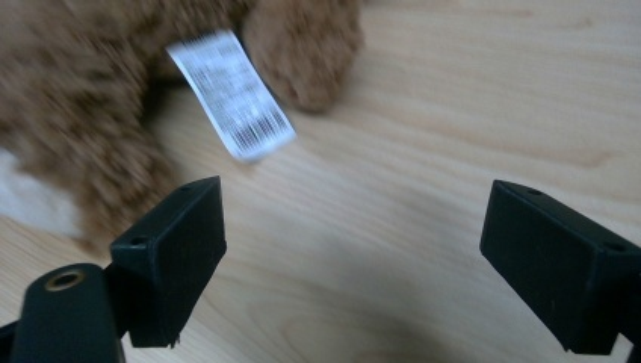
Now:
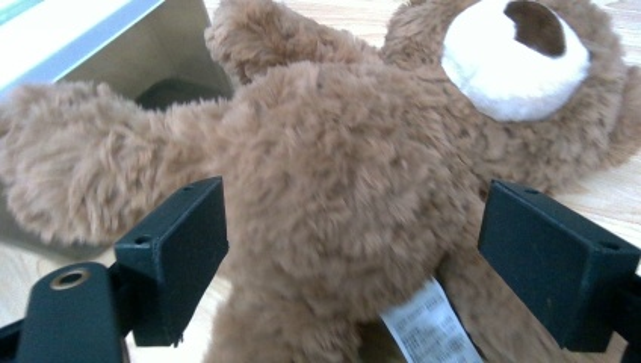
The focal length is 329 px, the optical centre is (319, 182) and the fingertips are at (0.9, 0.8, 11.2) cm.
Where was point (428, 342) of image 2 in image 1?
[219, 81]
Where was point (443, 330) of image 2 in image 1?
[238, 75]
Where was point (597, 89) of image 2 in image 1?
out of view
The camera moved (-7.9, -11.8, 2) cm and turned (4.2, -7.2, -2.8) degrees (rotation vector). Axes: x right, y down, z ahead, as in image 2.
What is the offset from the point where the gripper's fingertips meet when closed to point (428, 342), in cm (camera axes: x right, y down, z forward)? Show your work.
Same point in image 1: (219, 81)
Lens distortion: small
Corrected for the turn = (219, 81) rotated by (-4.2, 7.2, 2.8) degrees = (268, 106)
Disparity in y = 106 − 342 = -236 px
Pixels from centre = 106 − 182 = -76 px
Depth = (focal length × move down − pixels from centre × move ahead) ÷ disparity = (329 × (-11.8) − (-76) × 2) ÷ (-236) = (-3882.2 − (-152)) ÷ (-236) = -3730.2 ÷ (-236) = 15.8 cm
Right of the camera = (x − centre x) × depth ÷ focal length = (428 − 319) × 15.8 ÷ 329 = 5.2 cm
Down from the camera = (y − centre y) × depth ÷ focal length = (342 − 182) × 15.8 ÷ 329 = 7.7 cm
Offset = (right, down, depth) − fingertips = (5.2, 7.7, 15.8) − (0.9, 0.8, 11.2) = (4.3, 6.9, 4.6) cm
Would the fingertips close on that exact spot? no
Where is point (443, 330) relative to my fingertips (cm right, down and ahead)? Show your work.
Same point in image 1: (238, 75)
Lens distortion: small
Corrected for the turn = (238, 75) rotated by (-4.2, 7.2, 2.8) degrees = (286, 100)
Disparity in y = 100 − 330 = -230 px
Pixels from centre = 100 − 182 = -82 px
Depth = (focal length × move down − pixels from centre × move ahead) ÷ disparity = (329 × (-11.8) − (-82) × 2) ÷ (-230) = (-3882.2 − (-164)) ÷ (-230) = -3718.2 ÷ (-230) = 16.2 cm
Right of the camera = (x − centre x) × depth ÷ focal length = (443 − 319) × 16.2 ÷ 329 = 6.1 cm
Down from the camera = (y − centre y) × depth ÷ focal length = (330 − 182) × 16.2 ÷ 329 = 7.3 cm
Offset = (right, down, depth) − fingertips = (6.1, 7.3, 16.2) − (0.9, 0.8, 11.2) = (5.2, 6.5, 5.0) cm
Would the fingertips close on that exact spot? no
